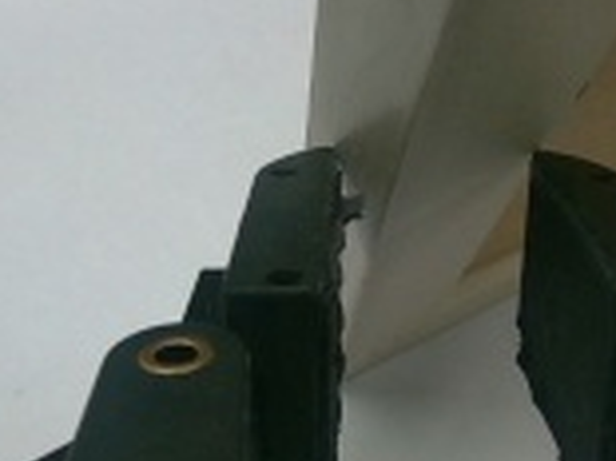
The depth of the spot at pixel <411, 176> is 110 millimeters.
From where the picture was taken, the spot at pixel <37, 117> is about 249 millimeters away.
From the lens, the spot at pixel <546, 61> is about 97 millimeters away.
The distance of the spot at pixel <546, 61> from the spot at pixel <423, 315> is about 84 millimeters.
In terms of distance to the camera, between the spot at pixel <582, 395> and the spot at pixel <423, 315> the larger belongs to the spot at pixel <423, 315>.
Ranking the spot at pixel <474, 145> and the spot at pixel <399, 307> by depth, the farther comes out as the spot at pixel <399, 307>.
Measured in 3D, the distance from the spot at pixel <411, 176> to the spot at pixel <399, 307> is 58 millimeters.
